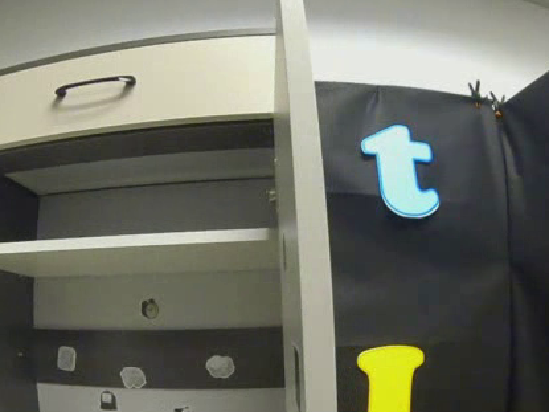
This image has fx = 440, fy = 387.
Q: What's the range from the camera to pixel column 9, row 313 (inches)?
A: 23.7
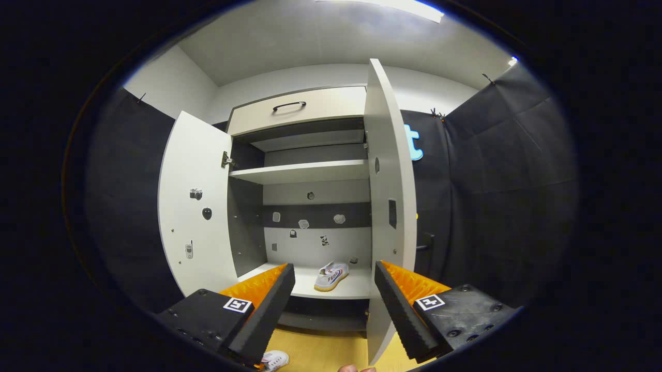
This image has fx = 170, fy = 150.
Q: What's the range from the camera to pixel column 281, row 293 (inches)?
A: 3.8
